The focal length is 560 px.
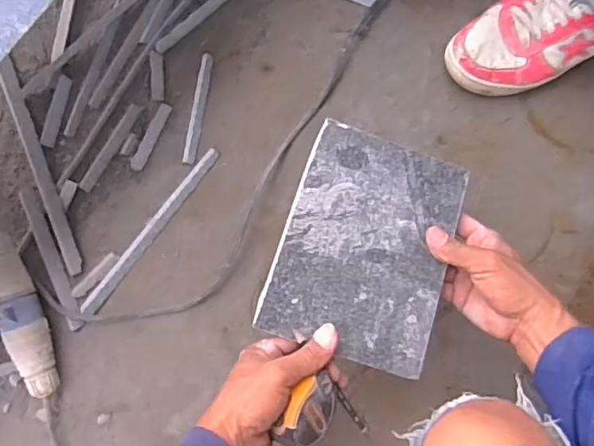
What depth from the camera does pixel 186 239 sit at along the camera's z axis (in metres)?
0.704

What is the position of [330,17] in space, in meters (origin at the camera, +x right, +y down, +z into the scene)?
(0.043, -0.269, 0.726)

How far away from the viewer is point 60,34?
2.400ft

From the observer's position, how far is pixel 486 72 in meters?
0.692

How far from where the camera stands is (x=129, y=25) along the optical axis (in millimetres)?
733

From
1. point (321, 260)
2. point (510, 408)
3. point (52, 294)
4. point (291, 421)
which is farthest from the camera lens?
point (52, 294)

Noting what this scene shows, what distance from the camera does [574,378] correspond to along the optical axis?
47.0 centimetres

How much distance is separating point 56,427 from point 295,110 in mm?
494

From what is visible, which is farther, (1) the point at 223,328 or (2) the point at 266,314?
(1) the point at 223,328

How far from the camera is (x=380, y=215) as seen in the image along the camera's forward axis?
1.833 feet

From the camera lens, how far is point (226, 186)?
0.709 m

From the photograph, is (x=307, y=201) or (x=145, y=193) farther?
(x=145, y=193)

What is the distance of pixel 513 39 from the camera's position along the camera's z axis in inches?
27.14

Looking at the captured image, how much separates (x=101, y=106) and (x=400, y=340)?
19.01 inches

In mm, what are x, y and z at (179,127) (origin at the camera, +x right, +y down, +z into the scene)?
(-152, -123, 719)

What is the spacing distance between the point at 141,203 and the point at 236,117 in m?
0.163

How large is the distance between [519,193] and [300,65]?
0.325 meters

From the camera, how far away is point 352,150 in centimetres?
56.7

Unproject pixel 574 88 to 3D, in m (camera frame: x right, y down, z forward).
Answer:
(0.359, -0.174, 0.720)

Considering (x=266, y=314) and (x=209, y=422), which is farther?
(x=266, y=314)

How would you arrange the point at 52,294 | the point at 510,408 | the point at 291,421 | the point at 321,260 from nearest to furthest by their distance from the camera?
the point at 510,408, the point at 291,421, the point at 321,260, the point at 52,294

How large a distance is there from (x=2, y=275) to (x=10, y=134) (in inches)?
7.50

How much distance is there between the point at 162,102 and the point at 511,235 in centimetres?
47.8
